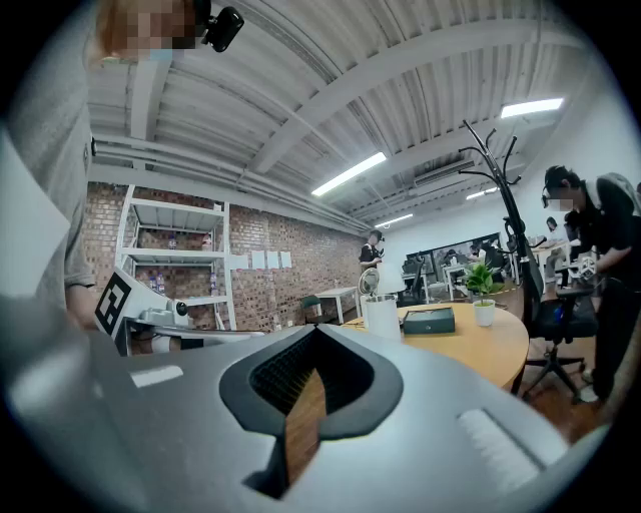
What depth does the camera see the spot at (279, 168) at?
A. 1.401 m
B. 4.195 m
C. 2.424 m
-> C
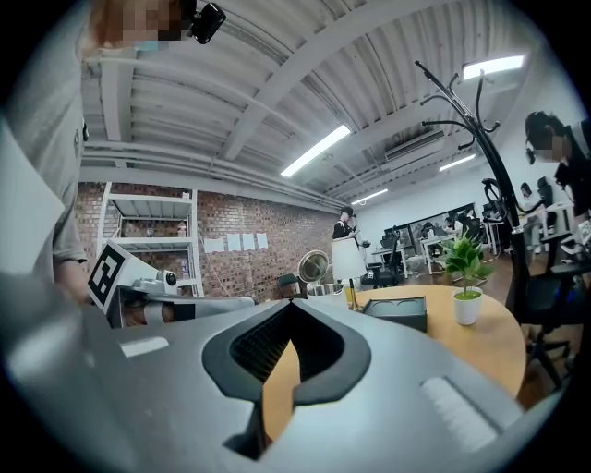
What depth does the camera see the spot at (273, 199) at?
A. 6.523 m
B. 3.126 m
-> B
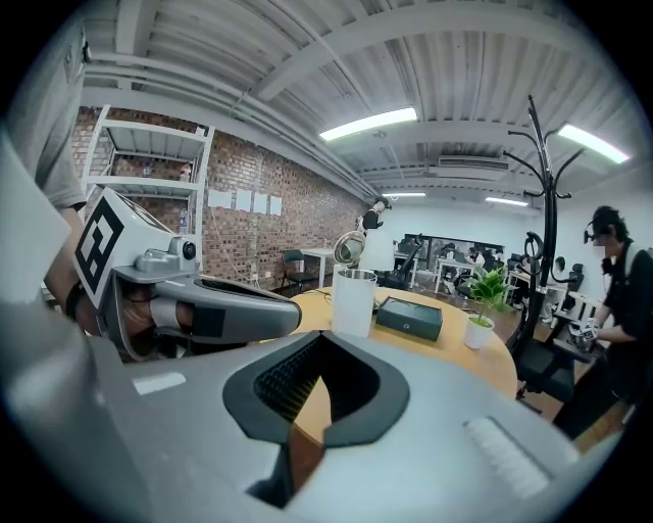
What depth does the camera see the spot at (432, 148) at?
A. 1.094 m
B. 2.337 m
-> B
